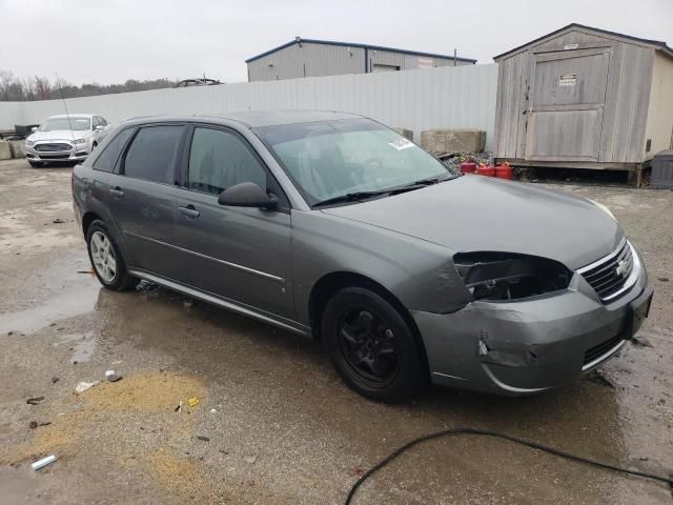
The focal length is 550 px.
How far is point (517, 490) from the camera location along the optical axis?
2.55 meters

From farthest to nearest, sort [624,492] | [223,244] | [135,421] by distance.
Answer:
[223,244], [135,421], [624,492]

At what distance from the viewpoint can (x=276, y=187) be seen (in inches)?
141

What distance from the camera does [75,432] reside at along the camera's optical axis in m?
3.17

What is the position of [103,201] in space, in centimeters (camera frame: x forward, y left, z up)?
(508, 215, 47)

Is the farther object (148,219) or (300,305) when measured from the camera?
(148,219)

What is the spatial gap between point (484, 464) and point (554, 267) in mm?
1049

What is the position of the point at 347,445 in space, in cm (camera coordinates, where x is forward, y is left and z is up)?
(294, -6, -103)

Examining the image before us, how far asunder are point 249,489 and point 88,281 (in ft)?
13.6

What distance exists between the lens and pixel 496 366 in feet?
8.91

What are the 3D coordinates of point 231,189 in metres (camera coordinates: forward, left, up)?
(3.49, 0.66, 0.40)

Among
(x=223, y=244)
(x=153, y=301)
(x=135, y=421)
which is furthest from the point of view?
(x=153, y=301)

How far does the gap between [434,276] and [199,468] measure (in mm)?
1548

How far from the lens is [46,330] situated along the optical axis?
468 cm

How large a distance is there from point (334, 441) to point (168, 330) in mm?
2118

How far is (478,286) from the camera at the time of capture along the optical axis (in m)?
2.77

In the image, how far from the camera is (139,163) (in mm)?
4785

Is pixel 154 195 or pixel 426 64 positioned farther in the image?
pixel 426 64

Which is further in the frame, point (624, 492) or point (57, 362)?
point (57, 362)

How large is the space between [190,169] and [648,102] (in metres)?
8.44

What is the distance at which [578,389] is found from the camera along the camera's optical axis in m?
3.37

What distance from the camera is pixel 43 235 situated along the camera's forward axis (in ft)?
27.3

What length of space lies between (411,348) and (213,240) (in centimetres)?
173
